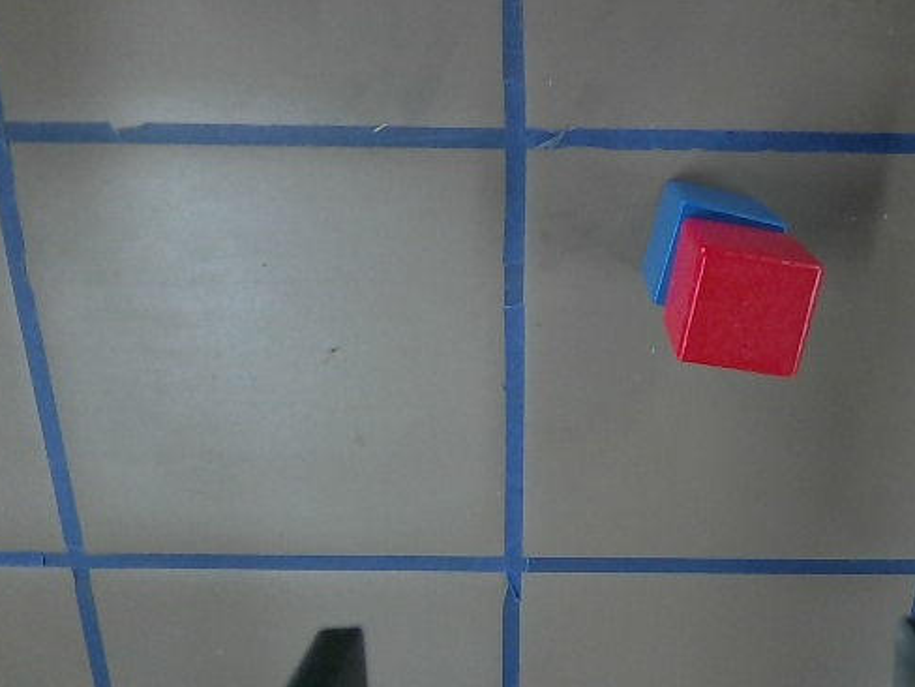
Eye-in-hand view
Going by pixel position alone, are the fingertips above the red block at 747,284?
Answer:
no
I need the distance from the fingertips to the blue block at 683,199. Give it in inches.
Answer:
approx. 10 inches
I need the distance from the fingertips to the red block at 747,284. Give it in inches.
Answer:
approx. 8 inches
